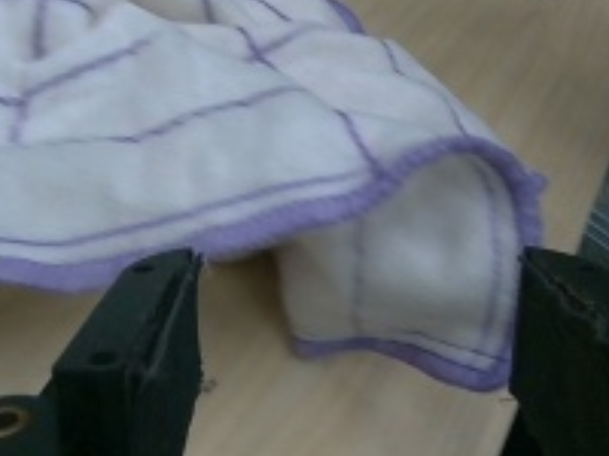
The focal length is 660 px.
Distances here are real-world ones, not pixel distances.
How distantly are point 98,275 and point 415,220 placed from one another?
0.076 m

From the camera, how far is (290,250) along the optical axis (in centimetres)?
17.3

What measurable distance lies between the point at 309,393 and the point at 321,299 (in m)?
0.028

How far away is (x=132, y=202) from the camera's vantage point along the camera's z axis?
0.156 m

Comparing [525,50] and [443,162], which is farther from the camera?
[525,50]

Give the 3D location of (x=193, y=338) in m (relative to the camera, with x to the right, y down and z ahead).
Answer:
(-0.016, 0.016, 0.095)

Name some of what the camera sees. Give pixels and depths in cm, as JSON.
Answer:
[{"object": "cloth", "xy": [41, 114], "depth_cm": 19.4}]

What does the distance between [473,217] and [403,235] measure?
1.8cm

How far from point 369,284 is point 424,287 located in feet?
0.045

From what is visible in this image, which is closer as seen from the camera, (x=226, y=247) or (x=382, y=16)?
(x=226, y=247)

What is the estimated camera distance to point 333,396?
0.607 ft

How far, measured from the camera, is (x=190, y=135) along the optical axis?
0.166 m

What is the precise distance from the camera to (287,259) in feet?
0.578

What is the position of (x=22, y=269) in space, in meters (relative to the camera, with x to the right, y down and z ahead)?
(-0.063, 0.009, 0.148)

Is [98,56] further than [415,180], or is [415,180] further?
[98,56]

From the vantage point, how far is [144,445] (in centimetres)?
7.2

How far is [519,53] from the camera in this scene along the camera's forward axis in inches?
12.89

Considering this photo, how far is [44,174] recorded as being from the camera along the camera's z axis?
0.532ft
